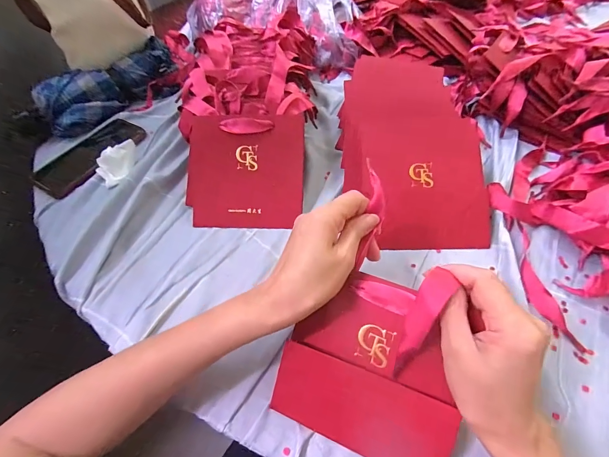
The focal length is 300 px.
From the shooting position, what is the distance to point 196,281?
341 millimetres

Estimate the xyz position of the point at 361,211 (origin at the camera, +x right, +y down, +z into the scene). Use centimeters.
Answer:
(4.8, -1.4, 25.5)

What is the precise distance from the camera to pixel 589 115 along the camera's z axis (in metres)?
0.39

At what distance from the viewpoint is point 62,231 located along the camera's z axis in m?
0.40

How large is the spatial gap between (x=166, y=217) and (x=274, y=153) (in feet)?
0.55

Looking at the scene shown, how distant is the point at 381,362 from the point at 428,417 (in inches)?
1.95

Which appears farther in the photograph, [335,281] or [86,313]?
[86,313]

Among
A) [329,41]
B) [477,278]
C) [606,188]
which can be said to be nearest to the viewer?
[477,278]

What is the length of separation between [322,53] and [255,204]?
36.7cm

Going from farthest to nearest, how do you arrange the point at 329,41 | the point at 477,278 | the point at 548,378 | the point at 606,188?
the point at 329,41
the point at 606,188
the point at 548,378
the point at 477,278

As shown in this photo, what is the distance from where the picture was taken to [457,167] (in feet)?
1.18

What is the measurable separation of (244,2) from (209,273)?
23.39 inches

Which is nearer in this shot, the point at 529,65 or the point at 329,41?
the point at 529,65

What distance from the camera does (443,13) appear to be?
1.908 feet

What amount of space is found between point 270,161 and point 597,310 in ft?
1.24

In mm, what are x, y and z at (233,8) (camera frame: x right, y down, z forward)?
(-146, -452, 622)

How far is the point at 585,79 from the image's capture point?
14.78 inches

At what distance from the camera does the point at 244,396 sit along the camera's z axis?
0.893 ft

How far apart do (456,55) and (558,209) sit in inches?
13.38

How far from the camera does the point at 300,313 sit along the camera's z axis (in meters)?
0.22

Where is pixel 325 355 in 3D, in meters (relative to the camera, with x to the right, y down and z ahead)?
(0.018, 0.108, 0.257)

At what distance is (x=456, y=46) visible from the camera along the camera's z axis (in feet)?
1.74
